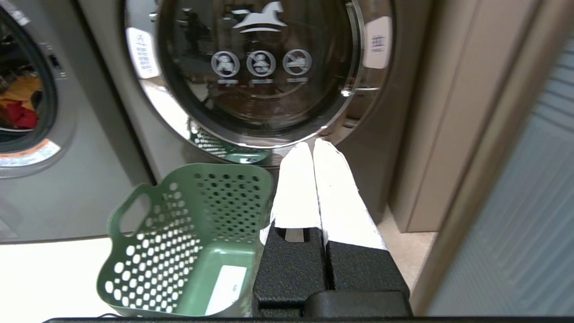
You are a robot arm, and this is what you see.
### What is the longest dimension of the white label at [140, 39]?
9 centimetres

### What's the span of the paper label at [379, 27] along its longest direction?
9 centimetres

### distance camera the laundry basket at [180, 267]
78 centimetres

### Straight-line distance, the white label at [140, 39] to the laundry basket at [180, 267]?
56 centimetres

